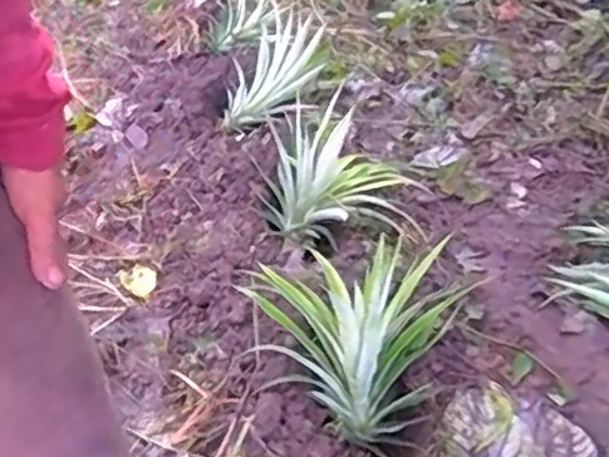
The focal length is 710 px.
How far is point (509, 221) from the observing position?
1.458 meters

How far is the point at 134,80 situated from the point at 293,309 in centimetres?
115.2

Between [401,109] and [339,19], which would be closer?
[401,109]

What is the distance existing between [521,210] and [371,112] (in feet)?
1.596

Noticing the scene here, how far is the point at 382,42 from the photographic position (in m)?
2.022

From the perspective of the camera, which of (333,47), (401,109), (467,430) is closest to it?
(467,430)

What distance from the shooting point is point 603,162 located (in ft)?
4.912

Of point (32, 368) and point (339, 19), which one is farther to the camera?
point (339, 19)

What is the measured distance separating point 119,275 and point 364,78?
87.2cm

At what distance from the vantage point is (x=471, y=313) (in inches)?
49.96

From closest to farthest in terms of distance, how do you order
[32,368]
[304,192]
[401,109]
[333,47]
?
[32,368] < [304,192] < [401,109] < [333,47]

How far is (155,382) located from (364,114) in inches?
34.29

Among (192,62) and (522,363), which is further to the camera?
(192,62)

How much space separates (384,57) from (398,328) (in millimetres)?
978

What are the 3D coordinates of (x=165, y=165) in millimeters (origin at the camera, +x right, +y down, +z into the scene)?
(-351, -160, 1752)

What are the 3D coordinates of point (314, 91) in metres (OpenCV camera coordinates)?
(0.024, -0.362, 1.861)

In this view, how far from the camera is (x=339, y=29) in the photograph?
83.31 inches

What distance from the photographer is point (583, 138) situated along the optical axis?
1556 millimetres

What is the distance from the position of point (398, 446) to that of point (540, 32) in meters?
1.332

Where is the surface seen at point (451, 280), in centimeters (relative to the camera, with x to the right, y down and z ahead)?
(26.6, 9.5, 132.6)

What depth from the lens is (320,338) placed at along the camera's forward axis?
1.188 metres

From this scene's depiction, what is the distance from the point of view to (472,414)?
117.1 centimetres

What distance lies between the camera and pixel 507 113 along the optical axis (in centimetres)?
176.6
